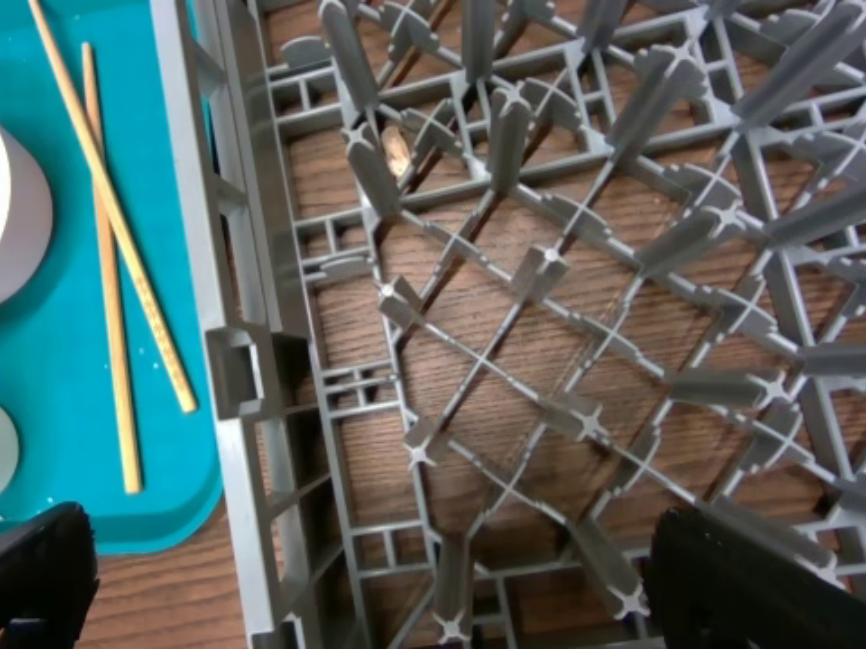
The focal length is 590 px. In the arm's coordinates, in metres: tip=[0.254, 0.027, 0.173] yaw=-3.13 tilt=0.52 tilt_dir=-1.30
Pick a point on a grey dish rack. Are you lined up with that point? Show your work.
Grey dish rack: pixel (834, 110)
Where the gripper would land: (422, 437)
Gap right in the picture ≈ 0.173 m
Gap up in the picture ≈ 0.136 m
Picture right, in the arm's axes = (cos(yaw), sin(yaw)) = (cos(-3.13), sin(-3.13)) = (-1.000, -0.012)
Picture up, in the arm's axes = (-sin(yaw), cos(yaw)) = (0.012, -1.000)
Move = gap right × picture right + gap up × picture up = 0.173 × (-1.000, -0.012) + 0.136 × (0.012, -1.000) = (-0.171, -0.138) m
Target = tip + move = (0.254, 0.027) + (-0.171, -0.138) = (0.083, -0.111) m
Length of the move = √((-0.171)² + (-0.138)²) = 0.220 m
Lined up (within 0.02 m)? 0.220 ≥ 0.02, so no
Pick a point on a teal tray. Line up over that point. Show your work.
Teal tray: pixel (20, 354)
Where the gripper would land: (422, 437)
Gap right in the picture ≈ -0.218 m
Gap up in the picture ≈ 0.033 m
Picture right, in the arm's axes = (cos(yaw), sin(yaw)) = (cos(-3.13), sin(-3.13)) = (-1.000, -0.012)
Picture up, in the arm's axes = (-sin(yaw), cos(yaw)) = (0.012, -1.000)
Move = gap right × picture right + gap up × picture up = -0.218 × (-1.000, -0.012) + 0.033 × (0.012, -1.000) = (0.218, -0.030) m
Target = tip + move = (0.254, 0.027) + (0.218, -0.030) = (0.472, -0.003) m
Length of the move = √(0.218² + (-0.030)²) = 0.220 m
Already lined up (within 0.02 m)? 0.220 ≥ 0.02, so no
